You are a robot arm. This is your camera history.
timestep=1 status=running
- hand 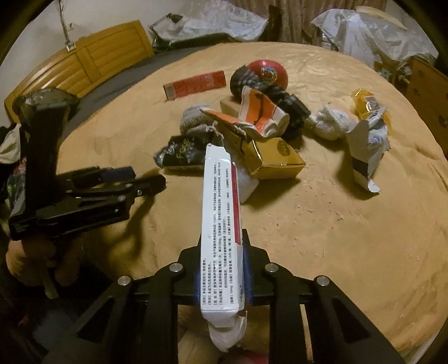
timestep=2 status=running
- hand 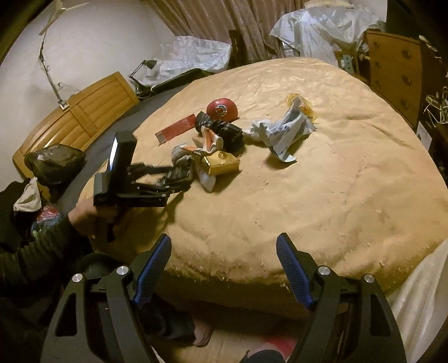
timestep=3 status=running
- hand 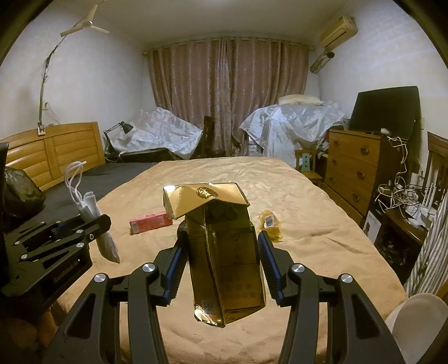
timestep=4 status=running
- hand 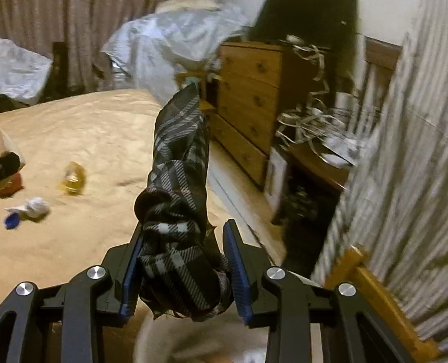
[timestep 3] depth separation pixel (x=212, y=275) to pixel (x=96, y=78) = 47.2in.
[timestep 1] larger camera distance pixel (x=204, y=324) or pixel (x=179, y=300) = Pixel (x=204, y=324).
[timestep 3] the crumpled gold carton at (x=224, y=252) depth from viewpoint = 3.9in.
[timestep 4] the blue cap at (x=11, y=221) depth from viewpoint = 14.3in.
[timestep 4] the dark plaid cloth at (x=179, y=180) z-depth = 4.1in.
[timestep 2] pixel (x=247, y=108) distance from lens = 18.7in.
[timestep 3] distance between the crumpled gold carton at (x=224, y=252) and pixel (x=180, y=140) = 90.6in.
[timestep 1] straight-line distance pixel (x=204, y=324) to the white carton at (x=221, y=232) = 3.3in.
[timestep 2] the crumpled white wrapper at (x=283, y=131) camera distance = 10.1in.
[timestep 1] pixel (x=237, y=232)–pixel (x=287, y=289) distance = 1.6in.
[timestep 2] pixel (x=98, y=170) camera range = 24.3in.
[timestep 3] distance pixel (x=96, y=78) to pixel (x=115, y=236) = 82.1in.
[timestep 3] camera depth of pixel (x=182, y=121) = 99.1in.
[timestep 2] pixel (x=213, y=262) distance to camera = 8.3in.
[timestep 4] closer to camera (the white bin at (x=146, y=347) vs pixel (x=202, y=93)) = The white bin at (x=146, y=347).
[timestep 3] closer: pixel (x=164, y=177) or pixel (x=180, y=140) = Pixel (x=164, y=177).
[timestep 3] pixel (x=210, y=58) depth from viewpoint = 85.7in.
